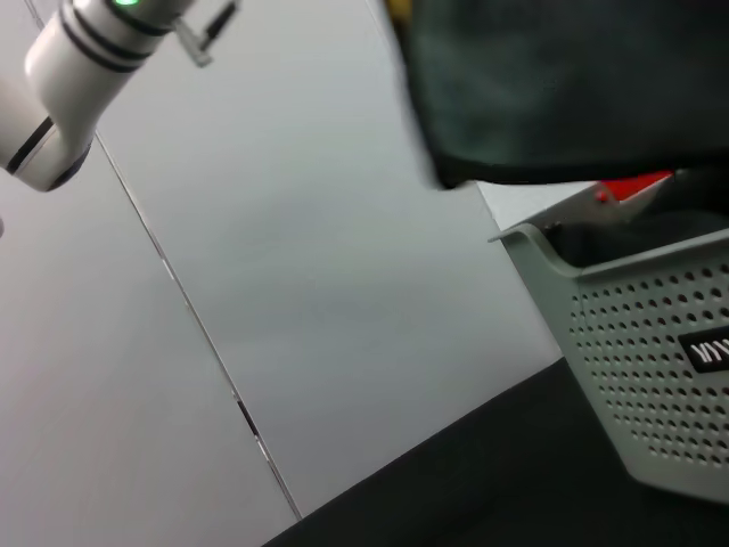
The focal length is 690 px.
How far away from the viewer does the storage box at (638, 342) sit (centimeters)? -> 39.5 cm.
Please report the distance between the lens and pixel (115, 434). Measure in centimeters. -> 68.5 cm.
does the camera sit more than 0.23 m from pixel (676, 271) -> Yes.
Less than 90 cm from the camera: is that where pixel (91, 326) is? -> Yes.
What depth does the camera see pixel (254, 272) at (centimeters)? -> 76.9 cm.
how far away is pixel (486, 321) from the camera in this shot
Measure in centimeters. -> 88.3 cm.
